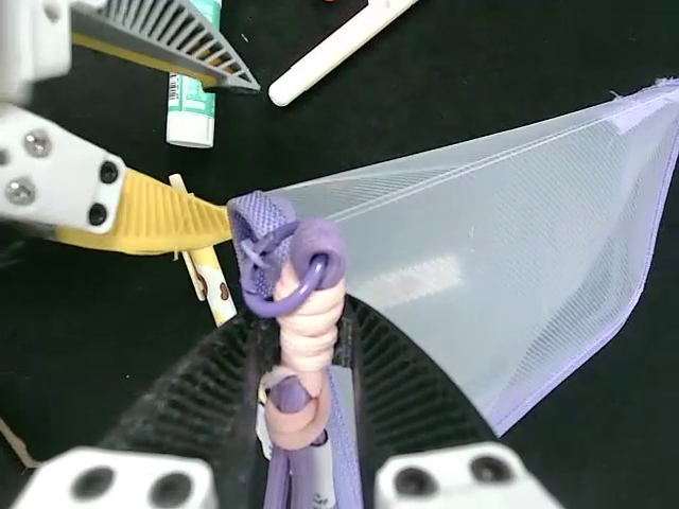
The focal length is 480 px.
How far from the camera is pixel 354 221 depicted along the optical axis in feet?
0.769

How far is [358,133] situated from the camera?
241 millimetres

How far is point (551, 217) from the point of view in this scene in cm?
25.2

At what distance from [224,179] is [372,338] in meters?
0.144

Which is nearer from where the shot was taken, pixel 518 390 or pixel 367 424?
pixel 367 424

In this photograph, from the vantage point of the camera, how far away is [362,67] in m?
0.239

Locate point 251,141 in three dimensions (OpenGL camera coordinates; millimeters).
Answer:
(-39, 52, -232)

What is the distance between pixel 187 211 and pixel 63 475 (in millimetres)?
90

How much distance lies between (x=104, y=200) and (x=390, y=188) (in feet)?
0.483

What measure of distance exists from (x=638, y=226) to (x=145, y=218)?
256mm

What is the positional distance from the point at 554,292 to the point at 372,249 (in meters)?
0.104

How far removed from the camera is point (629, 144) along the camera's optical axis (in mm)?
261

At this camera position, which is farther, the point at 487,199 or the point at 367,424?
the point at 487,199

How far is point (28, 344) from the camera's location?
0.739 feet

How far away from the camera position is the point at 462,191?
0.242 meters

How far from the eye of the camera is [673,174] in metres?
0.269

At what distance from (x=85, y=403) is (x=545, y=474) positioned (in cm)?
24.7

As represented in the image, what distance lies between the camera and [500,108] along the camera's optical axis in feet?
0.827

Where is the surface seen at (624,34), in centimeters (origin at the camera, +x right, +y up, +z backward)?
(15.7, 11.6, -25.9)

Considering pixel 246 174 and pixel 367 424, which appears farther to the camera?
pixel 246 174

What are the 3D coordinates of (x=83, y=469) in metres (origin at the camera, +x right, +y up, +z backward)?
(-0.038, -0.034, -0.073)
